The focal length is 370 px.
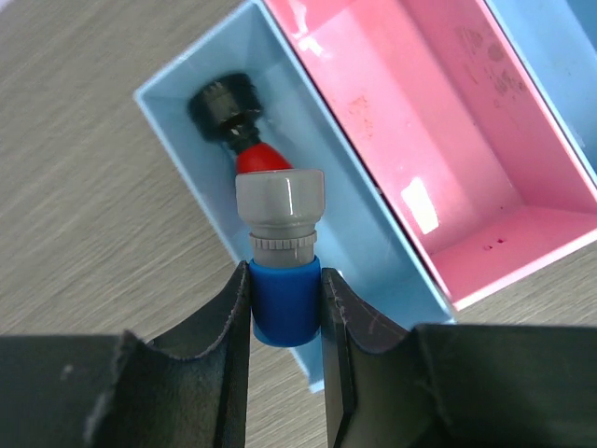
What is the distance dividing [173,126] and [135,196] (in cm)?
8.9

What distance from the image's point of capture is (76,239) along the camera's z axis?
0.266 metres

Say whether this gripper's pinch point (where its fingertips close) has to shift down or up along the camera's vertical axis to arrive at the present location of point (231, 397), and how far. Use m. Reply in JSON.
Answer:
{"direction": "down", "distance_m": 0.018}

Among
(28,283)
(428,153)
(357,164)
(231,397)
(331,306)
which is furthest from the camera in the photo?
(28,283)

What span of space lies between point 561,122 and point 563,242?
1.93 inches

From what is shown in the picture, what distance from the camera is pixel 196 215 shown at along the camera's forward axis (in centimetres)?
25.1

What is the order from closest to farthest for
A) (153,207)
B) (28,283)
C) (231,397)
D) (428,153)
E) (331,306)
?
(231,397) → (331,306) → (428,153) → (153,207) → (28,283)

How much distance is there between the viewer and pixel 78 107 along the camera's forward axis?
0.254m

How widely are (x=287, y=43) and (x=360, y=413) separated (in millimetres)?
147

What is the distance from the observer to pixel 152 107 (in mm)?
178

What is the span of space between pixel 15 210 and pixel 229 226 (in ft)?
0.643

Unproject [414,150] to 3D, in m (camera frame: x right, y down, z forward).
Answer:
(0.070, -0.046, 0.223)

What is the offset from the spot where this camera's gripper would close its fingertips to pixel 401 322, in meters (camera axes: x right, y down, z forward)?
(0.054, 0.029, 0.030)

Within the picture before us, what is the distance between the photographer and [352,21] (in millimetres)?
219

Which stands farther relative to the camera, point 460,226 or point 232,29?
point 460,226

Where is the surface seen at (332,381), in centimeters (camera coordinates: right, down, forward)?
(0.8, 3.9, 9.1)

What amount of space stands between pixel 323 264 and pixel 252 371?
9.3 centimetres

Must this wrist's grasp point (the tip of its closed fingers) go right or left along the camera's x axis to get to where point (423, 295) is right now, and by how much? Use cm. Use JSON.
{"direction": "right", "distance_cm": 6.8}

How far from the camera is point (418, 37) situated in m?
0.214

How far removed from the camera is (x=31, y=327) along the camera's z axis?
279mm

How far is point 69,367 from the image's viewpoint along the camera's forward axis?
1.26 inches

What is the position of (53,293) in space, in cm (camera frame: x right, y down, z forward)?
(-18.5, 5.1, 27.3)

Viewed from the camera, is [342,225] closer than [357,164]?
No

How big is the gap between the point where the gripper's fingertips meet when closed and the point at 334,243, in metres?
0.091

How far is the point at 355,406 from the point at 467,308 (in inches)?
7.83

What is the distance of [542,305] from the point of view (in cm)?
22.6

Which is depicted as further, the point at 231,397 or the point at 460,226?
the point at 460,226
